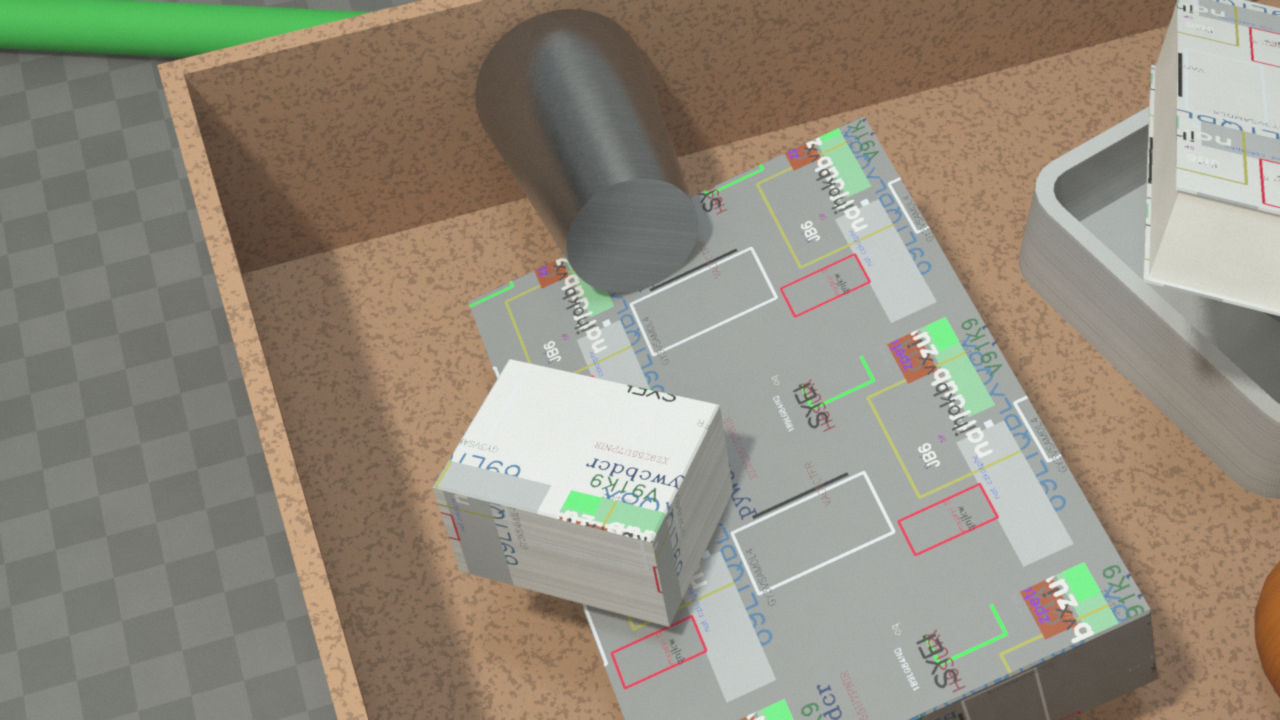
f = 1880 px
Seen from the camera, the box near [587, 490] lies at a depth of 23 in.
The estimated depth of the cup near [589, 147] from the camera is 26 in.
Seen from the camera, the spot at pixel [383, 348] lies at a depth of 30 in.
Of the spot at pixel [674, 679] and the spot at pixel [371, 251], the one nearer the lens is the spot at pixel [674, 679].
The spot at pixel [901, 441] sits 25 in from the camera.
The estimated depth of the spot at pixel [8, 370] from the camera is 30 in.
